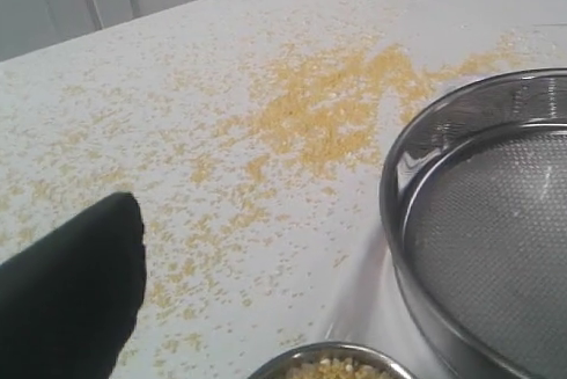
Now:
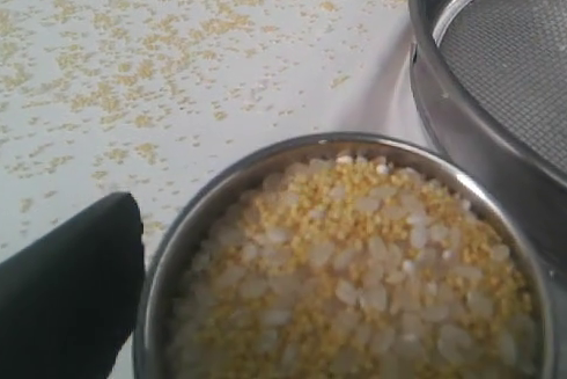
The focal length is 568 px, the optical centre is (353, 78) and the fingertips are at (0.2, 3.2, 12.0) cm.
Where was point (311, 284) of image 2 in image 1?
out of view
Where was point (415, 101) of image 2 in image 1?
[395, 279]
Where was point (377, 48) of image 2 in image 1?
[368, 226]
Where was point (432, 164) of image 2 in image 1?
[382, 362]
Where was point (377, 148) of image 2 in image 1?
[346, 352]
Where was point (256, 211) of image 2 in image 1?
out of view
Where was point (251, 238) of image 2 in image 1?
out of view
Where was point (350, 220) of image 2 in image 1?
out of view
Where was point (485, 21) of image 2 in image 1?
[452, 194]
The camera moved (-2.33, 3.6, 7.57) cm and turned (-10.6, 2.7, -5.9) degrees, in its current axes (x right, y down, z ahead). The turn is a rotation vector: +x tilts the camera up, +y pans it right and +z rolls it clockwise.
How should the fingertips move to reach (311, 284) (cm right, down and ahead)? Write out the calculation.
Same point in image 1: out of view, so can't triangulate
Depth ≈ 9.6 cm
Right of the camera = (x - centre x) × depth / focal length = (311 - 353) × 9.6 / 568 = -0.7 cm
Down from the camera = (y - centre y) × depth / focal length = (284 - 78) × 9.6 / 568 = 3.5 cm
From the fingertips = (right, down, depth) - fingertips = (-0.7, 3.5, 9.6) - (0.2, 3.2, 12.0) = (-0.9, 0.3, -2.4) cm
If I closed now, would that point be between the fingertips? yes
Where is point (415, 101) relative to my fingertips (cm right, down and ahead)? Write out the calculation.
Same point in image 1: (395, 279)
Lens distortion: small
Without the rotation = (395, 279) rotated by (10.6, -2.7, 5.9) degrees = (352, 168)
Shift in y = 168 - 101 = 67 px
Pixels from centre = 168 - 78 = 90 px
Depth = (focal length × move down - pixels from centre × move ahead) / shift = (568 × 3.6 - 90 × 7.57) / 67 = (2044.8 - 681.3) / 67 = 1363.5 / 67 = 20.4 cm
Right of the camera = (x - centre x) × depth / focal length = (415 - 353) × 20.4 / 568 = 2.2 cm
Down from the camera = (y - centre y) × depth / focal length = (101 - 78) × 20.4 / 568 = 0.8 cm
From the fingertips = (right, down, depth) - fingertips = (2.2, 0.8, 20.4) - (0.2, 3.2, 12.0) = (2.0, -2.4, 8.4) cm
If I closed now, would that point be between the fingertips? no
